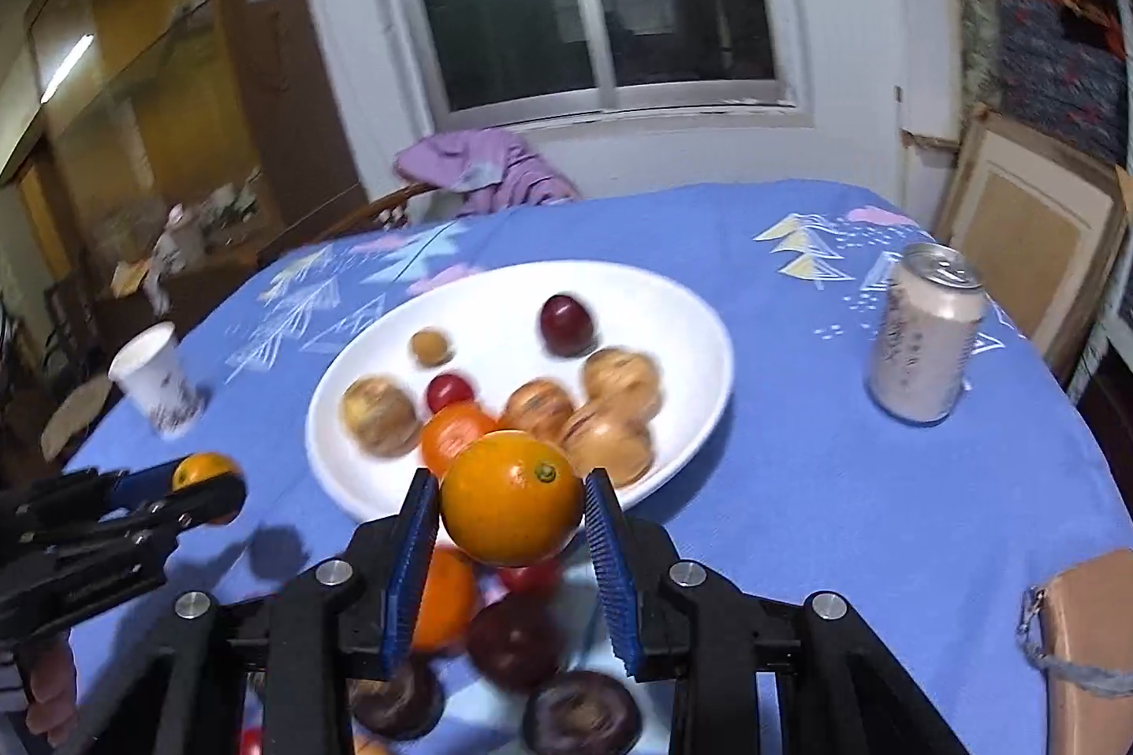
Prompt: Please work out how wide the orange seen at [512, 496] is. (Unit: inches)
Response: Something like 1.5 in.

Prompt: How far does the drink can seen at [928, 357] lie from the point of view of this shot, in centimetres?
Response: Around 18.6 cm.

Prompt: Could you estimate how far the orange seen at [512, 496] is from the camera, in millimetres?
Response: Close to 118 mm.

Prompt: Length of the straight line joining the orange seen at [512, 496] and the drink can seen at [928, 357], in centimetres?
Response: It comes to 23.1 cm.

